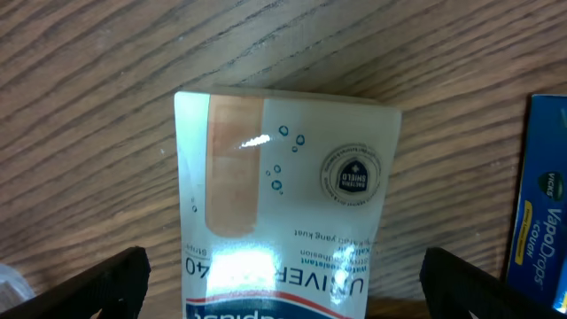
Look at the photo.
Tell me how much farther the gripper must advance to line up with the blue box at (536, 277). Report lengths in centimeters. Around 2 cm to go.
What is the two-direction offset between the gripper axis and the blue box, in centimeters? About 11 cm to the right and 3 cm down.
